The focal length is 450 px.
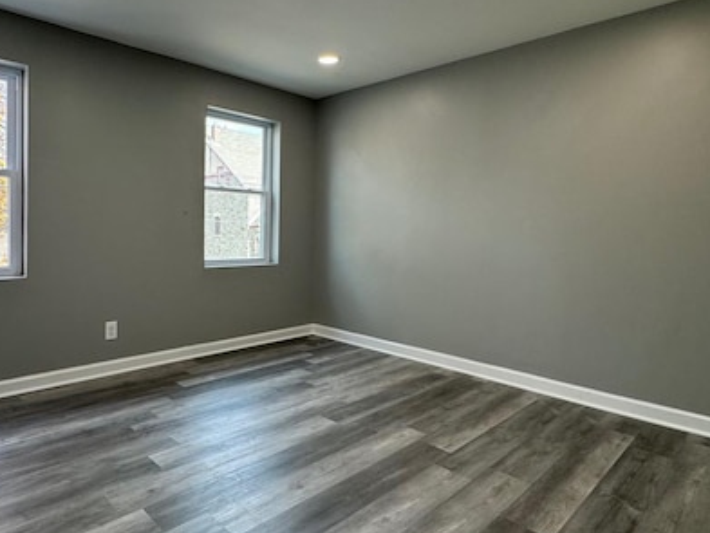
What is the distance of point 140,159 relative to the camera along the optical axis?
333 cm

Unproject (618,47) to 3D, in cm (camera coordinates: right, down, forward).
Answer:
(169, -146, 314)

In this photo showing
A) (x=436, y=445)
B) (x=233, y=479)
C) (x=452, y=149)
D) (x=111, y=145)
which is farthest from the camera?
(x=452, y=149)

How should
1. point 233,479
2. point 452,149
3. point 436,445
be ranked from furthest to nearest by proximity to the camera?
point 452,149, point 436,445, point 233,479

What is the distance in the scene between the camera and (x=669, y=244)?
3.08m

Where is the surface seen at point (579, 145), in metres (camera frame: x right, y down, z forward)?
(1.52, -0.87, 3.34)

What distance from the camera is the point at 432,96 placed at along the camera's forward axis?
3.98 m

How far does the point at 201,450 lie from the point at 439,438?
1.33m

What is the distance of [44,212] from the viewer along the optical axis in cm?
283

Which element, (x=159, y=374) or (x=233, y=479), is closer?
(x=233, y=479)

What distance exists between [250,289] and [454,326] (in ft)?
6.27

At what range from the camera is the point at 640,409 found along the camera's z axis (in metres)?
3.24

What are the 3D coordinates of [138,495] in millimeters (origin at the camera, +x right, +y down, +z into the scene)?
(-948, 982, 1874)

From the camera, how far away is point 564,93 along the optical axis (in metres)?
3.36

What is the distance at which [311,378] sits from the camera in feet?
11.6

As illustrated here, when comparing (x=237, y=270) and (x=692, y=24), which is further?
(x=237, y=270)

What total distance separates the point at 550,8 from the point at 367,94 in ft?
6.07

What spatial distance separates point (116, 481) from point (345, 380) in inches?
74.1

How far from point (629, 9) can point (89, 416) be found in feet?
13.8

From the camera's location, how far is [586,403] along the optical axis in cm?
342

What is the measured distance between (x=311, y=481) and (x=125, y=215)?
7.97 ft

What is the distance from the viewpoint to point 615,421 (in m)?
3.16

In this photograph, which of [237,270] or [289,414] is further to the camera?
[237,270]
